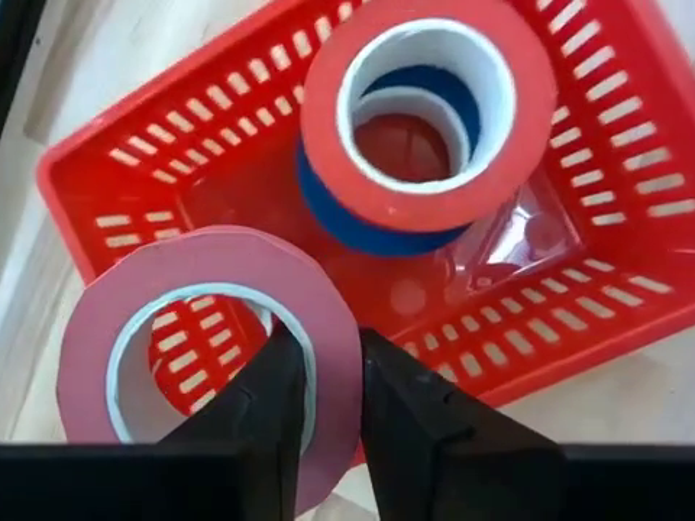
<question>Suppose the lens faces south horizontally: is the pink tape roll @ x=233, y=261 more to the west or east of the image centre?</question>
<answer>East.</answer>
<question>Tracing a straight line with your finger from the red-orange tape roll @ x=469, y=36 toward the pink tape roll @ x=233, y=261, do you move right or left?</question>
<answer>Left.</answer>
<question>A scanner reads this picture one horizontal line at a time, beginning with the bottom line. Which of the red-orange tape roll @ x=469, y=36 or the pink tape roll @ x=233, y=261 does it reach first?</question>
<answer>The pink tape roll.</answer>
